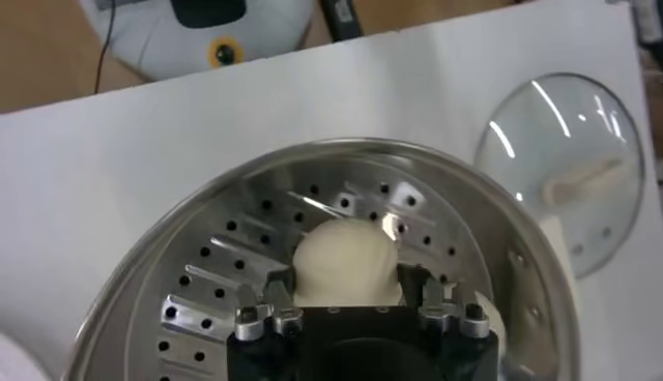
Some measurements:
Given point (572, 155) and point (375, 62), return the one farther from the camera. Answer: Point (572, 155)
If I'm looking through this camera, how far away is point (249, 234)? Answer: 235 millimeters
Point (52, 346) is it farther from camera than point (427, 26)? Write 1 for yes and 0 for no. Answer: 0
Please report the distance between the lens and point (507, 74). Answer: 455 millimeters
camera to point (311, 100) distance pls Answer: 392 millimeters
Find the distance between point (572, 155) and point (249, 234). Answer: 474 millimeters
